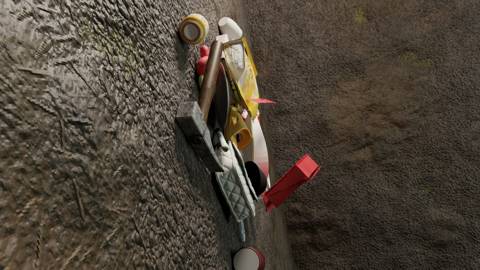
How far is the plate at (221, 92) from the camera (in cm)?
92.4
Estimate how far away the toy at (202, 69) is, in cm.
88.5
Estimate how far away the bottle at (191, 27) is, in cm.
80.4
